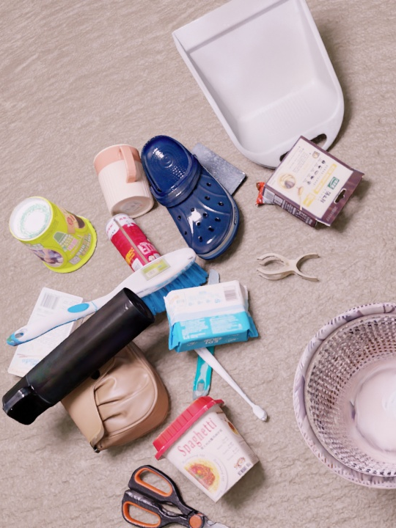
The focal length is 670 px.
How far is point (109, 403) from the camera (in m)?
1.007
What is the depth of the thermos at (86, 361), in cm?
98.2
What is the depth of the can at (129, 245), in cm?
114.8
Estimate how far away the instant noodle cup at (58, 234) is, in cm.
115.7
